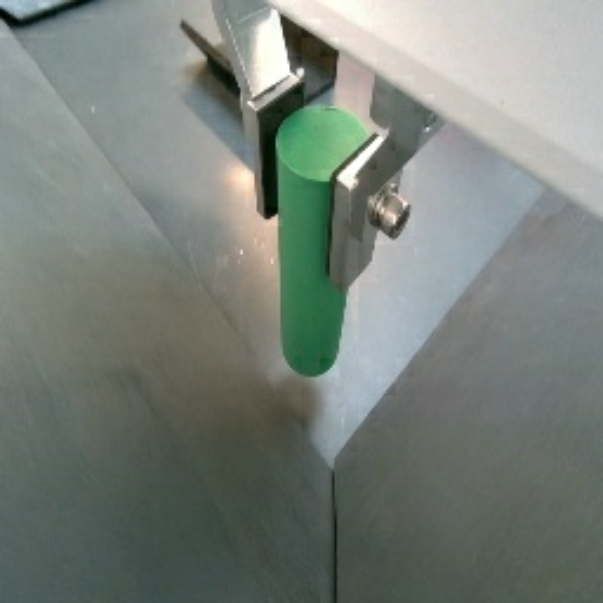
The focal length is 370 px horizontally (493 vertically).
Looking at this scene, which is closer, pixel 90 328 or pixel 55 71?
pixel 90 328

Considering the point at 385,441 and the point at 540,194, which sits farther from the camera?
the point at 540,194

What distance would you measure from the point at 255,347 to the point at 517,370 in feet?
0.49

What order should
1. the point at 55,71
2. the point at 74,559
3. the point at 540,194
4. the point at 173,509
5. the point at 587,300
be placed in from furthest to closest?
the point at 55,71 → the point at 540,194 → the point at 587,300 → the point at 173,509 → the point at 74,559

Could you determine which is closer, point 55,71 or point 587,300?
point 587,300

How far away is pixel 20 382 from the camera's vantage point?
0.399 ft

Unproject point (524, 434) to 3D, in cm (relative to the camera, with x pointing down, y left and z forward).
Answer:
(4.0, -9.1, 14.5)

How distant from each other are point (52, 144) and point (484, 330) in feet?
0.99

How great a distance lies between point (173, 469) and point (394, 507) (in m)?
0.09

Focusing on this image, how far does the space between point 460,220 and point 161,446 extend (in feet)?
0.87

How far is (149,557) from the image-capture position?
109 millimetres

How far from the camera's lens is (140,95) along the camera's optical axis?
1.197 feet

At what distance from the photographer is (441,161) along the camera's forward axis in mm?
335

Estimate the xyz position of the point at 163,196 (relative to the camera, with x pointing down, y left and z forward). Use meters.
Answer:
(-0.065, 0.108, 0.302)

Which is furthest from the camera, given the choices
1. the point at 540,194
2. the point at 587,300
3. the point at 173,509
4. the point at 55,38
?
the point at 55,38

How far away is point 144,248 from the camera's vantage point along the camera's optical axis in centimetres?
23.6

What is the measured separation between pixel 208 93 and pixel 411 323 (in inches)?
10.44

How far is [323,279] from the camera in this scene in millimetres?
155

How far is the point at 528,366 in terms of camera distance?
17.1 cm

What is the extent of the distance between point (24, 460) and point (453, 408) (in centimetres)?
17.2

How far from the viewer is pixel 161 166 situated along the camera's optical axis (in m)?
0.32

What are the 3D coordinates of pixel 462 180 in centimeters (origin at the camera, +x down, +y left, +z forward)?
(-8.1, -14.9, 32.4)

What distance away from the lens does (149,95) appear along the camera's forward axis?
1.199 feet
